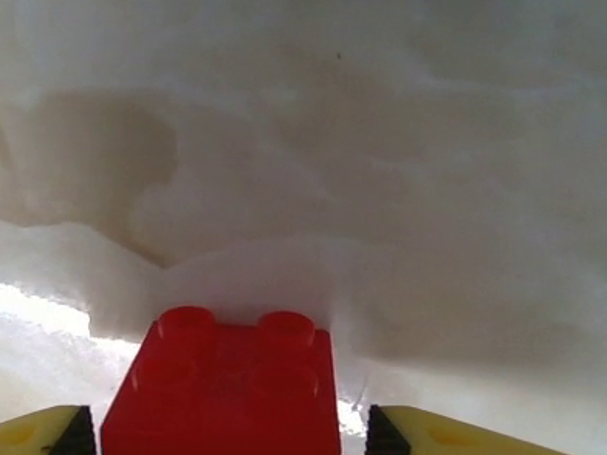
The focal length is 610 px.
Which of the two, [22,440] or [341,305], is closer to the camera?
[22,440]

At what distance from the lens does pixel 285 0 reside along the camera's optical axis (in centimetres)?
9.1

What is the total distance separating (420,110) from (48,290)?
7.1 centimetres

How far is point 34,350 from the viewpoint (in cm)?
10.9

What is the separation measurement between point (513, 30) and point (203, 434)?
2.84 inches

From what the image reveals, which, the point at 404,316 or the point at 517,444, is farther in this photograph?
the point at 404,316

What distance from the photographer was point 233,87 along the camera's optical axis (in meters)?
0.095

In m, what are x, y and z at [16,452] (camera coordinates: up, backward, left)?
(-0.028, -0.071, 0.035)

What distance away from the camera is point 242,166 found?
9.9cm

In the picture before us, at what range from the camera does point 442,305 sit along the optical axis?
106 mm

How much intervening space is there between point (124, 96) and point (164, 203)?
0.019 meters

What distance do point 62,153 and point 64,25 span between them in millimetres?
21

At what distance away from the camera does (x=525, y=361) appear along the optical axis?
11.0 cm

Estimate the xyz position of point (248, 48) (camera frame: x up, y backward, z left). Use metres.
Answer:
(0.028, -0.093, 0.009)

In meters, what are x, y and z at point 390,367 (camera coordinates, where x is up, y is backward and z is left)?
(-0.024, -0.110, -0.015)

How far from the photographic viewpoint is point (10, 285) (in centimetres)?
10.5

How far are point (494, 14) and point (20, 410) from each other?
108 millimetres

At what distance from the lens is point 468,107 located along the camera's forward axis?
9.6cm

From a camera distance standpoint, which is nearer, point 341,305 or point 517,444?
point 517,444

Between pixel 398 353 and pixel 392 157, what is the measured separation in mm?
35

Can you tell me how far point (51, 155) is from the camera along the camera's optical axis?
0.098 meters
